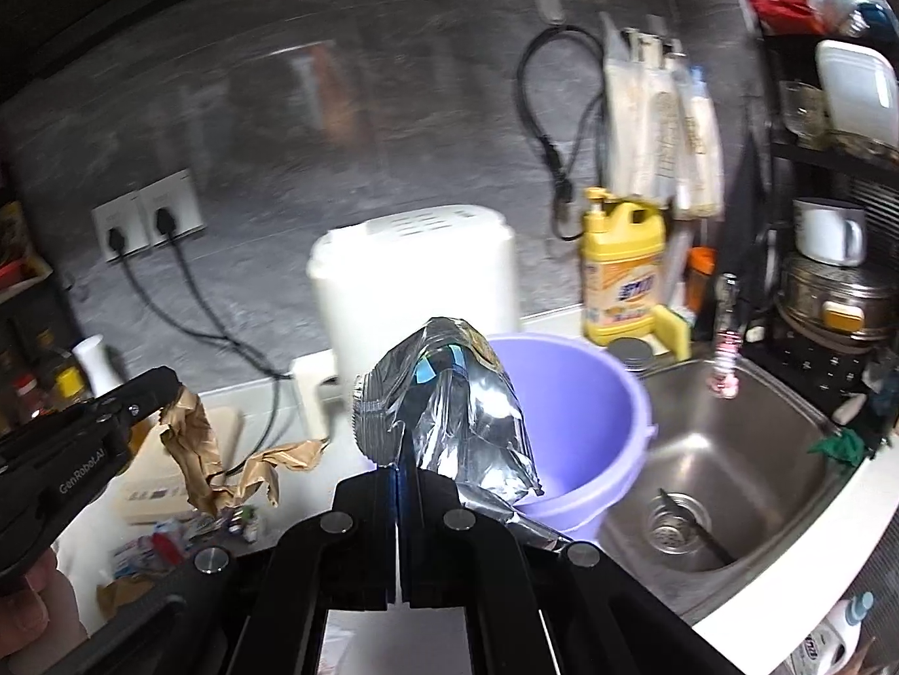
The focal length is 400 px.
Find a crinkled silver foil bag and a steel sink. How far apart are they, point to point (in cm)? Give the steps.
Crinkled silver foil bag: pixel (442, 407), depth ≈ 12.4 cm
Steel sink: pixel (716, 464), depth ≈ 46.5 cm
Gap in the image plane ≈ 54.2 cm
Depth gap = 46.5 - 12.4 = 34.1 cm
Distance = √(gap in the image plane² + depth gap²) = √(54.2² + 34.1²) = 64.0 cm
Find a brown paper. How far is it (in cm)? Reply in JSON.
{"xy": [190, 447], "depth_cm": 20.0}
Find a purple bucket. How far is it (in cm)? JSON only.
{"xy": [586, 413], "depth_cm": 30.2}
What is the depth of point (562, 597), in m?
0.060
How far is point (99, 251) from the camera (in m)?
0.496
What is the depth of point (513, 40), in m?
0.444
